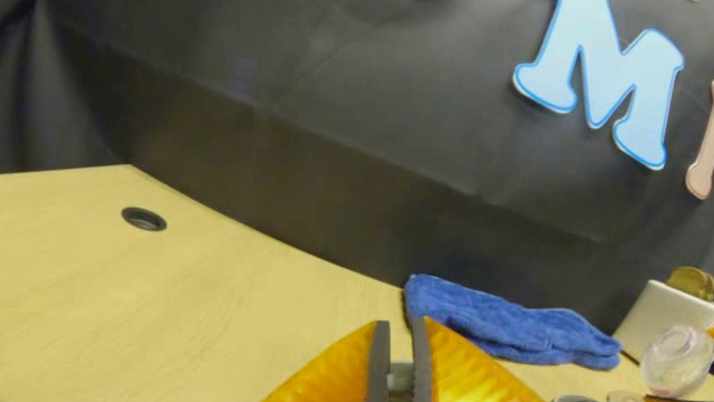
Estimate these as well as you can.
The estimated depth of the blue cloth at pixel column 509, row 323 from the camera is 42.7cm.
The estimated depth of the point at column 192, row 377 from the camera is 18.5cm.
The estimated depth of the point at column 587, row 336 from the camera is 45.7cm.
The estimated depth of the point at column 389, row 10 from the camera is 46.3cm.
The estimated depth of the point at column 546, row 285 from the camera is 54.1cm.
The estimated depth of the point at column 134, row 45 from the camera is 46.0cm.
